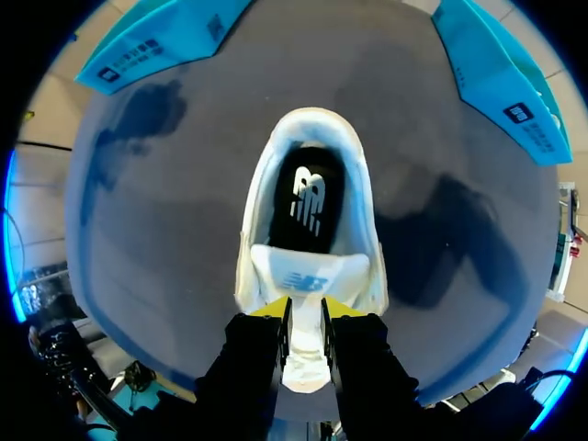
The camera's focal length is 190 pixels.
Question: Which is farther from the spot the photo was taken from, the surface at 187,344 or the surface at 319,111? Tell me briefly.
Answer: The surface at 187,344 is more distant.

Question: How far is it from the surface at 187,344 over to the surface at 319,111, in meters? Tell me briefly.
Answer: 0.350m or so.

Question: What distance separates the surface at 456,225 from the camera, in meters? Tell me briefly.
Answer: Looks like 0.208m.

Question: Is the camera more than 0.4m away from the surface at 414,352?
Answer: No

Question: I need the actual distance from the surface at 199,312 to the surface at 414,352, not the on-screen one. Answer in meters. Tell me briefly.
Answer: I get 0.331m.

